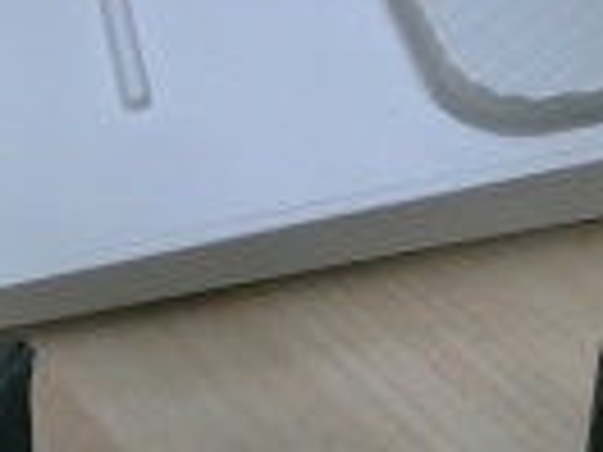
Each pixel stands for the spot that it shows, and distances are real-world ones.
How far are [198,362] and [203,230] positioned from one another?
0.018 m

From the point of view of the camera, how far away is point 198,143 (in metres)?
0.130

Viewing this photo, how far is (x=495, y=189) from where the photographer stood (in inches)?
5.08

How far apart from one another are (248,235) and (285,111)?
2.1 centimetres

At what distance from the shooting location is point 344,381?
12.5 centimetres

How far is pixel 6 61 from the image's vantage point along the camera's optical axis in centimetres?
13.7

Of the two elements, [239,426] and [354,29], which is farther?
[354,29]

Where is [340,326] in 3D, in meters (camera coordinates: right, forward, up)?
(0.005, 0.131, -0.013)

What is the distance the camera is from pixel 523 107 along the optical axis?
131mm

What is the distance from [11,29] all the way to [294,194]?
0.049m

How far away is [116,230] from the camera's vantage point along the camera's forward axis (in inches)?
4.74

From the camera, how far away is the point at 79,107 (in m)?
0.133

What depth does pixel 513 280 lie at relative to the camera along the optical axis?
0.449 ft

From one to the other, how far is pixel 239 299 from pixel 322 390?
17mm

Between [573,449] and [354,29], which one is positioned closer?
[573,449]

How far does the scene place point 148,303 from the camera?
13.1 cm

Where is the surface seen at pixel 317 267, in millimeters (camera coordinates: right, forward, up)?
(2, 130, -6)

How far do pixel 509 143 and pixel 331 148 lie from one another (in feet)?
0.074

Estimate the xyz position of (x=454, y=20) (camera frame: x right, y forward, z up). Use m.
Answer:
(0.020, 0.139, 0.027)

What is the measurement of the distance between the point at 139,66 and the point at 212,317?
36mm
